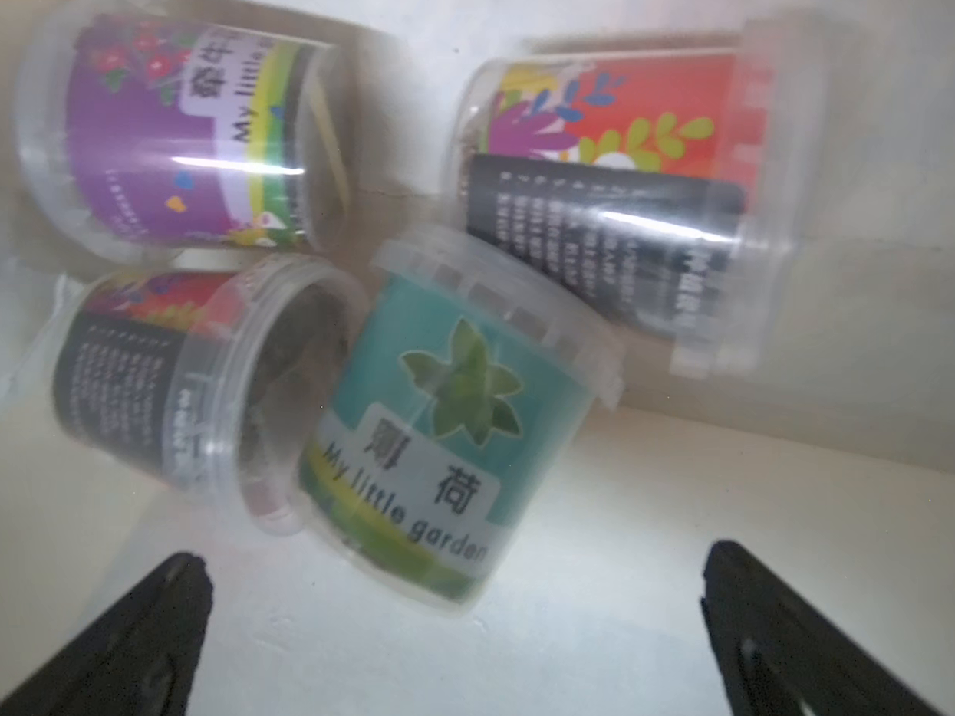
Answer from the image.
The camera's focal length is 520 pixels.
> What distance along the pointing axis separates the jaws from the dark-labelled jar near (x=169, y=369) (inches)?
1.6
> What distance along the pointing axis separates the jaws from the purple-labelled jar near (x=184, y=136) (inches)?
2.7
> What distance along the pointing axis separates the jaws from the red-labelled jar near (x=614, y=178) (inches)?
1.8
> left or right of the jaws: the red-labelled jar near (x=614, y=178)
right
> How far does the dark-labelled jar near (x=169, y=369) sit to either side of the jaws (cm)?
7.2 left
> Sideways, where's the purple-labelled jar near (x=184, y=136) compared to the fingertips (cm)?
7.1 left
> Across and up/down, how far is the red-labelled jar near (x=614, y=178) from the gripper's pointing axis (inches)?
1.2 right; 2.3 up
